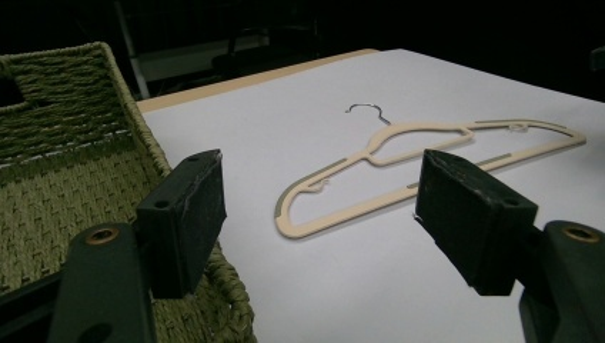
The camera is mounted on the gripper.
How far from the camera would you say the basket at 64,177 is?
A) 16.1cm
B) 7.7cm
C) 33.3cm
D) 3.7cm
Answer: C
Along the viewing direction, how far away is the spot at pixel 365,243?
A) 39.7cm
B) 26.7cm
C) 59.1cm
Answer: B
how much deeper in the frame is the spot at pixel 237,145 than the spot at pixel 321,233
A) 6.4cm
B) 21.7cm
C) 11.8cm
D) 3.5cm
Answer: C
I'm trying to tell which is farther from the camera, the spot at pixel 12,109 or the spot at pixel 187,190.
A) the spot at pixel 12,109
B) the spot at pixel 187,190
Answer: A
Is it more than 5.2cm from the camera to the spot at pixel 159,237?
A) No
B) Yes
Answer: B
